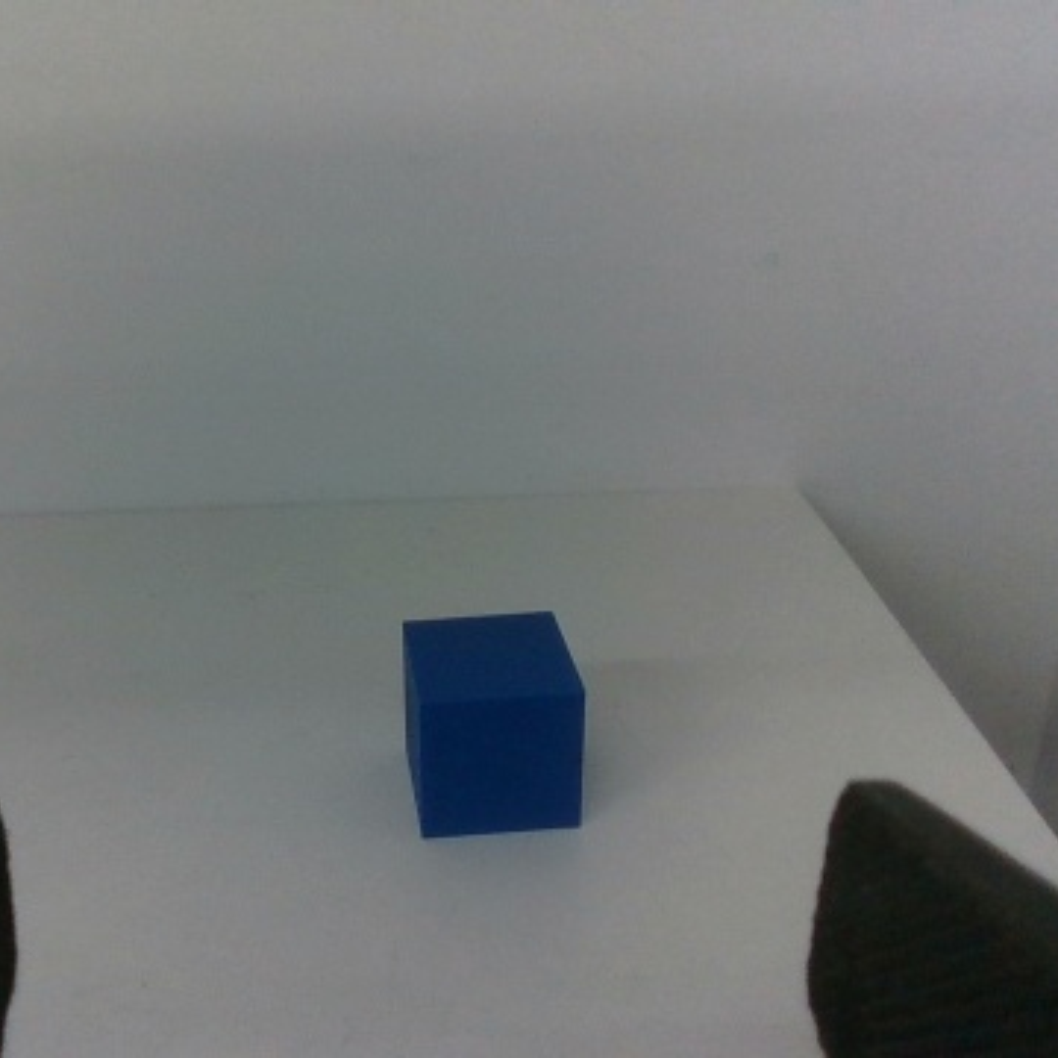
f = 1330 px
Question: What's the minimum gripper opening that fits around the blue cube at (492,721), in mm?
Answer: 55 millimeters

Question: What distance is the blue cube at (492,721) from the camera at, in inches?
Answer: 15.5 inches

